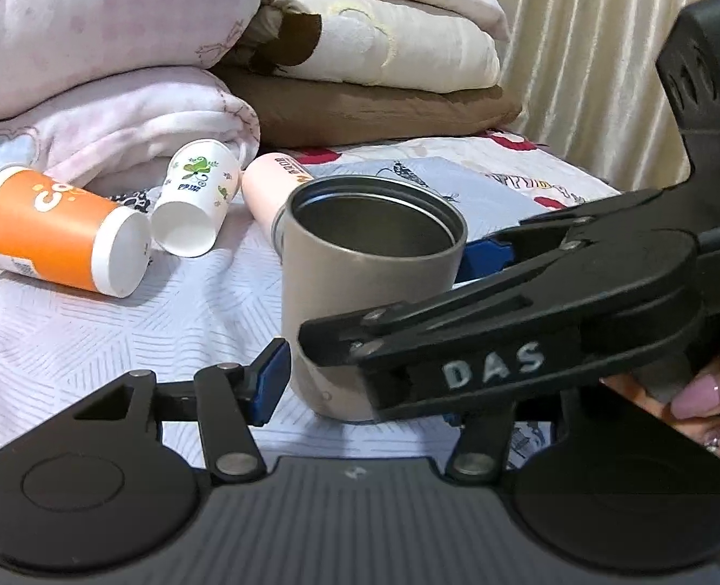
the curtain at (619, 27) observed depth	30.3 in
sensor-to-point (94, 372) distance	7.4 in
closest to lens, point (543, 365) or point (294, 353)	point (543, 365)
